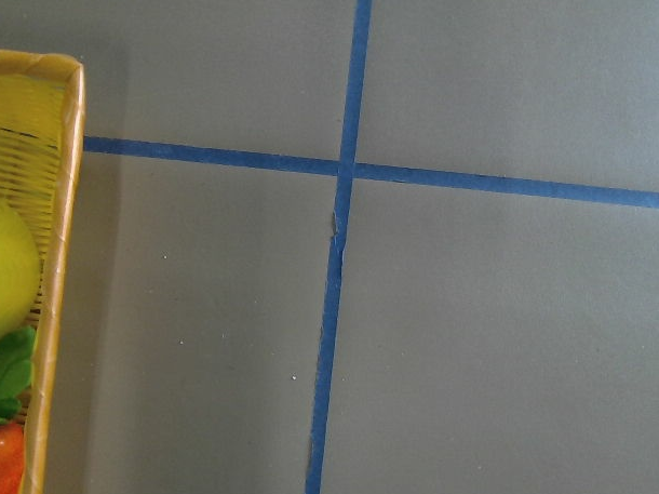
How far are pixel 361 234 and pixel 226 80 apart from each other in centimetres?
13.5

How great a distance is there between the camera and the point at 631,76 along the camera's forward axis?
0.328 metres

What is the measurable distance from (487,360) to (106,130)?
0.294 meters

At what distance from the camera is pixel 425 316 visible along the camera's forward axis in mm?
330

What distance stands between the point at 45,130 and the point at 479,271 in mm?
290

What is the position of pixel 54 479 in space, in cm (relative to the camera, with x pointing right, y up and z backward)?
(-18.3, -15.5, -33.3)

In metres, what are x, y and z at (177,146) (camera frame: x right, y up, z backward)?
(-0.100, 0.066, -0.330)

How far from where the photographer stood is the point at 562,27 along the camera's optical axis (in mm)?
328

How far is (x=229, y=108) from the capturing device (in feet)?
1.083

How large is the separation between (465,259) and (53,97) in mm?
266

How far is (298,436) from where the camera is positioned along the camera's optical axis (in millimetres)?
332

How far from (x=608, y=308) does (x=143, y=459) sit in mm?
325

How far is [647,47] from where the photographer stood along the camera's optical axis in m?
0.327

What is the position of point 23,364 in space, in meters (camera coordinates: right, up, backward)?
(-0.189, -0.073, -0.308)

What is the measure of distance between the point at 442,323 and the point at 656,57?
226 mm

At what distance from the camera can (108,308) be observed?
331 mm

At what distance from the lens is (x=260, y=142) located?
1.083 ft

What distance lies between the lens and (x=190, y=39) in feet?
1.084
